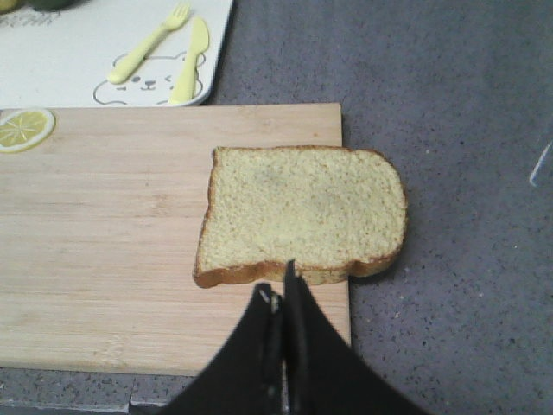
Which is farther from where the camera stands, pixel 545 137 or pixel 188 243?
pixel 545 137

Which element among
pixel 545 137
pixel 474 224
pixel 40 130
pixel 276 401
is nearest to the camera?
pixel 276 401

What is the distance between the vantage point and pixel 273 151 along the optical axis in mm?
332

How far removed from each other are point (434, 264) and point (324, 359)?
247 mm

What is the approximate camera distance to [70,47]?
0.51 meters

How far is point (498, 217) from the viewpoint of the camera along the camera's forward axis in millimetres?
319

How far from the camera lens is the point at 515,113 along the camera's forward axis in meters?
0.38

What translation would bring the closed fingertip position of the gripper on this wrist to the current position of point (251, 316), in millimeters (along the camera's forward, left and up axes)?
(-24, 8, 6)

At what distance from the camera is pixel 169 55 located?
47.9cm

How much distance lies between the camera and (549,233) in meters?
0.31

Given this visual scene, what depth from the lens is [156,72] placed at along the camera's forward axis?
0.46 metres

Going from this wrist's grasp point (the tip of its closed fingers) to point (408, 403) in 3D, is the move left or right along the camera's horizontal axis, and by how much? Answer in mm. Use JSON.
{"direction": "right", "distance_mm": 17}

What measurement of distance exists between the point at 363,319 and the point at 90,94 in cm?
35.4

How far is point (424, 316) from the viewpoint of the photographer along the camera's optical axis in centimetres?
27.7

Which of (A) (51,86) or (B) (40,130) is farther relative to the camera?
(A) (51,86)

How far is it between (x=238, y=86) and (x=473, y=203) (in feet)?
0.83

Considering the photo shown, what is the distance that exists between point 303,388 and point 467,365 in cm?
23.1

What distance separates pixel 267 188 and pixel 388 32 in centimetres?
28.0

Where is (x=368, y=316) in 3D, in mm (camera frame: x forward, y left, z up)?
(280, -62, -78)

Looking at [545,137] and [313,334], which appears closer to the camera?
[313,334]

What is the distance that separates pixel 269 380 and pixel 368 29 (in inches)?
19.06

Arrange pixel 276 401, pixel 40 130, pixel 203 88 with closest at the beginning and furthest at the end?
pixel 276 401, pixel 40 130, pixel 203 88

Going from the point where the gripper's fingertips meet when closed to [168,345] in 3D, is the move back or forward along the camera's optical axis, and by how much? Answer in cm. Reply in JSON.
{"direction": "forward", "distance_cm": 14.7}

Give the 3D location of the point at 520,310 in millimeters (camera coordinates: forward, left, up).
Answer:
(275, -158, -73)

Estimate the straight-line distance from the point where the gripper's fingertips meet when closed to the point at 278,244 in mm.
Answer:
163

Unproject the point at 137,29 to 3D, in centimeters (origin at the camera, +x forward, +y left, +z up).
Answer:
(51.9, 16.5, 20.3)

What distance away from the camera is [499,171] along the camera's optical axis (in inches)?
13.57
